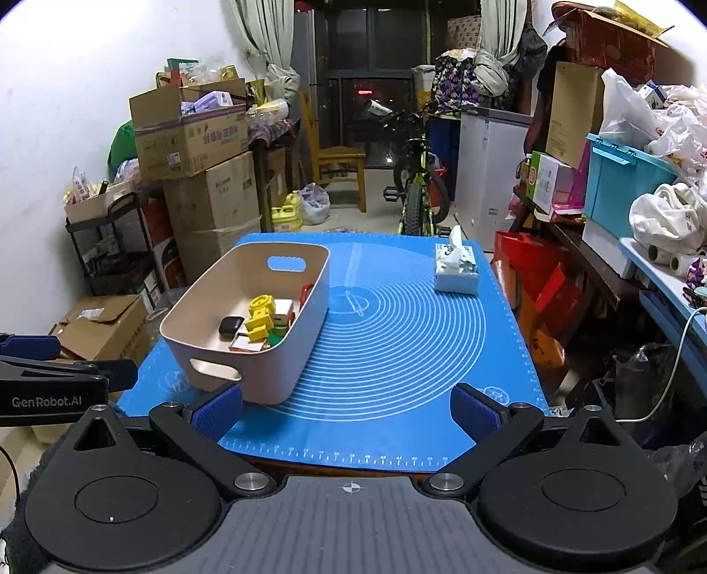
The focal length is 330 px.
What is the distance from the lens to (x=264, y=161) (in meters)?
1.596

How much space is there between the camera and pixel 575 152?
0.898 meters

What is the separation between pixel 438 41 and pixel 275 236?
2977mm

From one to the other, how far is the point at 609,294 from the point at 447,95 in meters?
1.887

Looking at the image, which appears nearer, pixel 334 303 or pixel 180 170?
pixel 334 303

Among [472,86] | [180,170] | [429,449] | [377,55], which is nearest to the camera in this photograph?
[429,449]

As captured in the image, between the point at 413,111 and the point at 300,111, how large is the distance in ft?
2.579

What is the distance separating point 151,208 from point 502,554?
1.512m

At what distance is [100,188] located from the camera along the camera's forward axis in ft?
3.101

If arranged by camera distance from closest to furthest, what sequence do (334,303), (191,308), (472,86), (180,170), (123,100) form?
(191,308) → (334,303) → (180,170) → (123,100) → (472,86)

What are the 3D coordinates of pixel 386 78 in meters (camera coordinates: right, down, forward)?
(0.355, -2.353, 2.724)

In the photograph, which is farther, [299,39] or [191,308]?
[299,39]

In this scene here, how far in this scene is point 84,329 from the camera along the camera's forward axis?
0.908 meters

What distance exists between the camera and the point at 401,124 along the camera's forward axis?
1.614 metres

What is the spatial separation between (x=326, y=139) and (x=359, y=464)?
3.089 metres

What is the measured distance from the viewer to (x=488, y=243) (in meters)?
1.774

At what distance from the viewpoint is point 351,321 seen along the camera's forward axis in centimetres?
61.4

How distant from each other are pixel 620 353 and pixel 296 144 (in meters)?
2.123

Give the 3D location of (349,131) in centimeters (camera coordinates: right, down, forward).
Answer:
(-2.4, -187.6, 309.8)

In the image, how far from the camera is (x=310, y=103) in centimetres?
213.0

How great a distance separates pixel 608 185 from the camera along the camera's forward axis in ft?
2.267

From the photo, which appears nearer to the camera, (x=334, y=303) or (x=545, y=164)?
(x=334, y=303)

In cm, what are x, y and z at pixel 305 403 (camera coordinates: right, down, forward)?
(-6.7, 13.2, 46.1)
